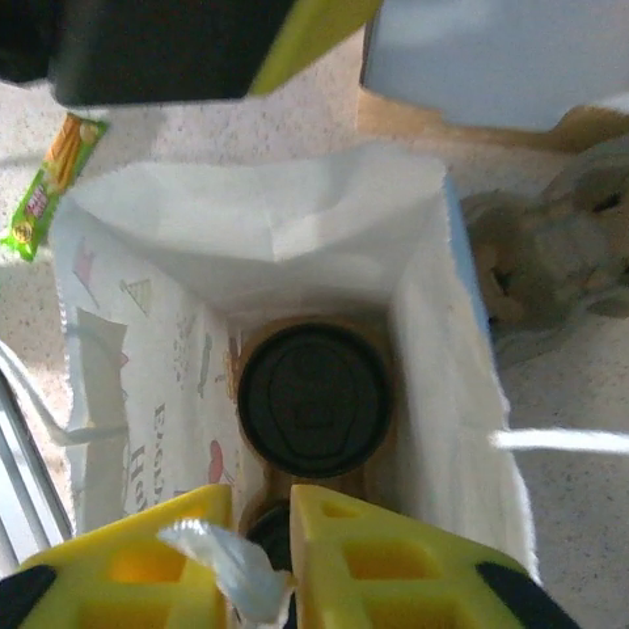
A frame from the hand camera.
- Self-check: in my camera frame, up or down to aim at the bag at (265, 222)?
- Up.
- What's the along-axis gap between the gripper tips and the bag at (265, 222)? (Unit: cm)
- 9.7 centimetres from the fingertips.
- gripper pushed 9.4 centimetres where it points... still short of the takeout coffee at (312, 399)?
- Yep
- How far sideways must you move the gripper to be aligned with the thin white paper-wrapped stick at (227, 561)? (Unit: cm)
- 0.5 centimetres left, roughly.
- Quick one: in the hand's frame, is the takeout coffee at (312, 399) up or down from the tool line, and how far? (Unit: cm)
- Move 9.2 centimetres down.
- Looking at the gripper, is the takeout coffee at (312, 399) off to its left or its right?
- Pretty sure it's right.
